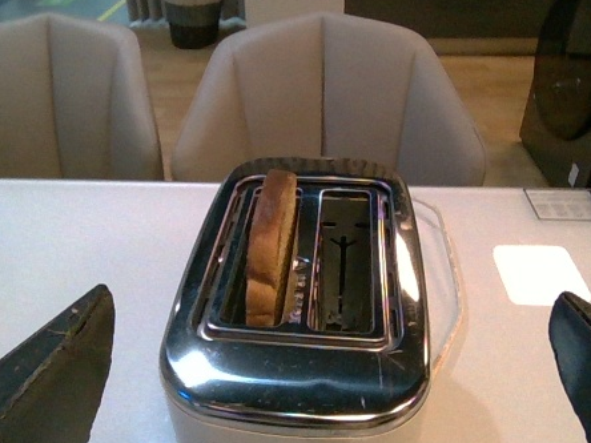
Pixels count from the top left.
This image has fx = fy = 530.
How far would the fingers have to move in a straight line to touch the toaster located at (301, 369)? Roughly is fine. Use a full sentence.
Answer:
Measured from the fingertips, the toaster located at (301, 369) is 182mm away.
